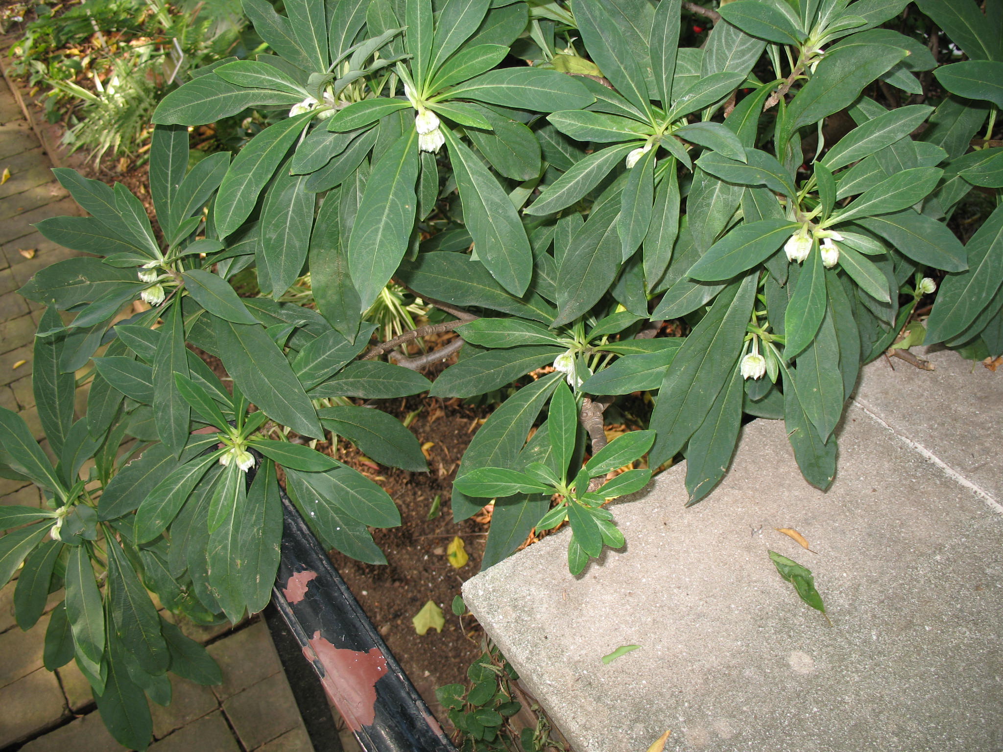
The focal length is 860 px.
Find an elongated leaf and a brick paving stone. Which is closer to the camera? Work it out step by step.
Elongated leaf: at (701, 370), depth: about 64.0 cm
Brick paving stone: at (245, 659), depth: about 102.4 cm
Depths: 64.0 < 102.4
Closer to the camera: elongated leaf
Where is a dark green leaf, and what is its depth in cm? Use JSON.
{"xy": [375, 435], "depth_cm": 72.5}
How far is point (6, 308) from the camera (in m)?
1.44
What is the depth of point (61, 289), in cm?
68.3
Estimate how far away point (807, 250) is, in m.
0.57
